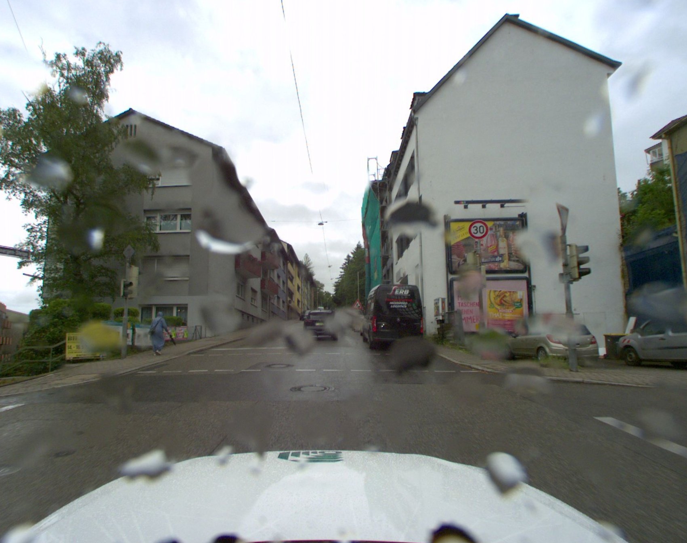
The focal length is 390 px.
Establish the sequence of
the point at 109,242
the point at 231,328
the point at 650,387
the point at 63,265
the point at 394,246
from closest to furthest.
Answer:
the point at 650,387, the point at 109,242, the point at 63,265, the point at 231,328, the point at 394,246

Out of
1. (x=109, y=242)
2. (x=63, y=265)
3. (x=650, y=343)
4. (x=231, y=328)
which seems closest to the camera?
(x=650, y=343)

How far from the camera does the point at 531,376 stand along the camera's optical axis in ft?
28.9

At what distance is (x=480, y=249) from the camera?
68.7ft

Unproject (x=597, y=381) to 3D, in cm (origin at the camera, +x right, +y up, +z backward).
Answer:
(489, -214, -806)

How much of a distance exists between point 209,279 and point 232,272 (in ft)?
16.7

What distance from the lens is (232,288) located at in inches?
1057

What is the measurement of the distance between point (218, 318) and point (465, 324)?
1373 centimetres

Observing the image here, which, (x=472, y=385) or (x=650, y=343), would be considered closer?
(x=472, y=385)

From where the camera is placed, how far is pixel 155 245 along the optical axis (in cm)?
1978

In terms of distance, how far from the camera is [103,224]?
21462mm

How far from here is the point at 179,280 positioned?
21621 mm

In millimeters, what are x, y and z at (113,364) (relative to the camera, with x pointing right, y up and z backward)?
(-7164, -2815, -11293)

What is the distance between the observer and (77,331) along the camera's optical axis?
1211 cm

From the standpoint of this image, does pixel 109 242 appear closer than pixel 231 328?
Yes

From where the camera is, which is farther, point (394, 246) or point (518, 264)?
point (394, 246)

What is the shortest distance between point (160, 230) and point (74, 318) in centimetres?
1407

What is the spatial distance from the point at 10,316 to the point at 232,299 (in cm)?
6888

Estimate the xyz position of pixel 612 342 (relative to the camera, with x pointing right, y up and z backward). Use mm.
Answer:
(10918, -2949, -17129)

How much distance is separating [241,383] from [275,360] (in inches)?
150

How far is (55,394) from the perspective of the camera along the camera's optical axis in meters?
6.86

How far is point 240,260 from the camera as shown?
2782 centimetres

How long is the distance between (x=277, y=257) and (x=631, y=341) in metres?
39.2
